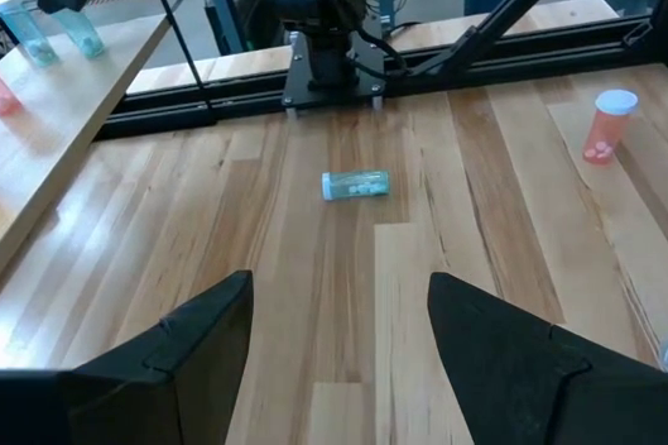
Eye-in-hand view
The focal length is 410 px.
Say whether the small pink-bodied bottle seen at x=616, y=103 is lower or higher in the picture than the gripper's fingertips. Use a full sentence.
The small pink-bodied bottle seen at x=616, y=103 is higher in the picture.
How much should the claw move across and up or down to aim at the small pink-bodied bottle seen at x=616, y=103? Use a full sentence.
The horizontal and vertical correction to target the small pink-bodied bottle seen at x=616, y=103 is 23.8cm to the right and 3.3cm up.
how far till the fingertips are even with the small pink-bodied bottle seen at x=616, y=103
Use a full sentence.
To be level with the small pink-bodied bottle seen at x=616, y=103, the gripper must still advance 24.8cm.
